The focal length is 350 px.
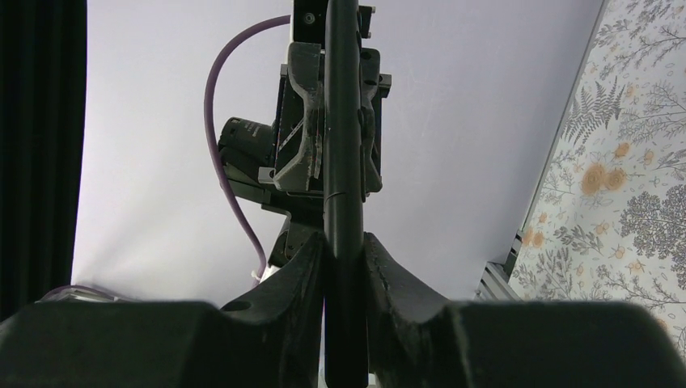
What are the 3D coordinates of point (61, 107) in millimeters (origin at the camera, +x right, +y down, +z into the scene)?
(-1645, -520, 1995)

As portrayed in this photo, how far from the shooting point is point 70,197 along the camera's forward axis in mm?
2098

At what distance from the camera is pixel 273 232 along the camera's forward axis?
75.3 centimetres

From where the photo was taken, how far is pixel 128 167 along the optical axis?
0.753 metres

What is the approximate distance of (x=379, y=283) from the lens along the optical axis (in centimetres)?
9.1

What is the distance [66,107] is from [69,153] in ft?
0.873

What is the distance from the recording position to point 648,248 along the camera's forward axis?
379 millimetres

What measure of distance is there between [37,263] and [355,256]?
108.03 inches

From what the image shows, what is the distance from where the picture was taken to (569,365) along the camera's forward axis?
0.030 metres

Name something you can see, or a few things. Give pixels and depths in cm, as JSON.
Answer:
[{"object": "remote control", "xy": [341, 161], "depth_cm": 12.2}]

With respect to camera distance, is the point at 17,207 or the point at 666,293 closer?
the point at 666,293

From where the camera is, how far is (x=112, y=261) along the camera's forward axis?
0.810m

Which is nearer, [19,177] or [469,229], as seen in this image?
[469,229]

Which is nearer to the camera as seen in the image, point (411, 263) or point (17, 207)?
point (411, 263)

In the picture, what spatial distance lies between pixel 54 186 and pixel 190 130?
78.24 inches

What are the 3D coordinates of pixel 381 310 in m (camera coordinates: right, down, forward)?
(0.007, 0.022, 0.069)

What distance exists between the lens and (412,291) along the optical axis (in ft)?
0.277

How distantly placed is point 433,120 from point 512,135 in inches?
6.37
